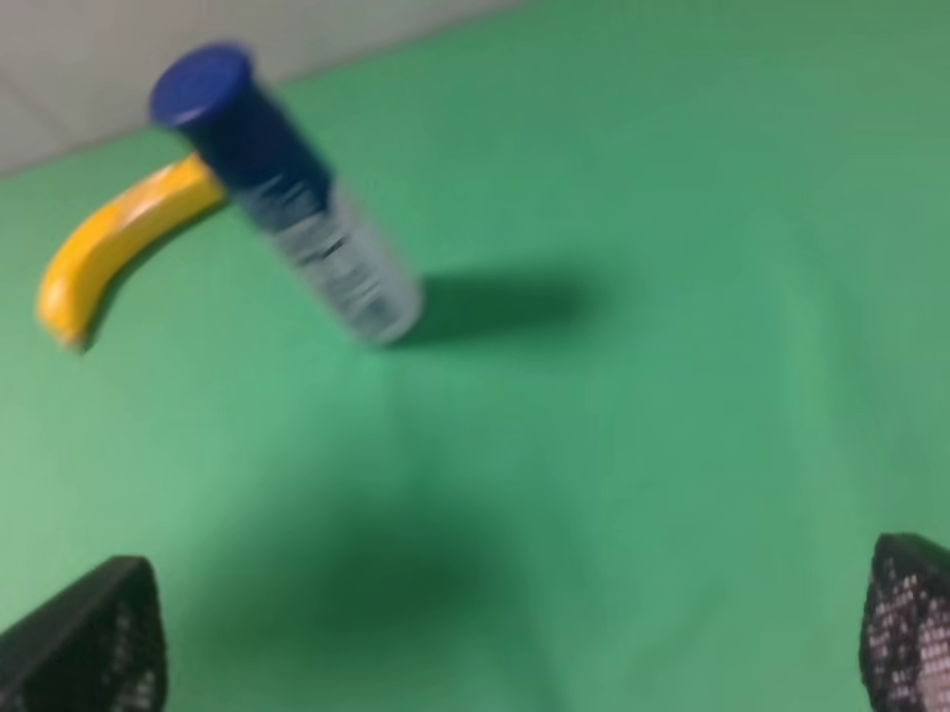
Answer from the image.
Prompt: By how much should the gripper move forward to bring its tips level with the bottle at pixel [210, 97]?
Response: 25.5 cm forward.

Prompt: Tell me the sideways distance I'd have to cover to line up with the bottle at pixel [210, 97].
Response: It comes to 10.3 cm to the left.

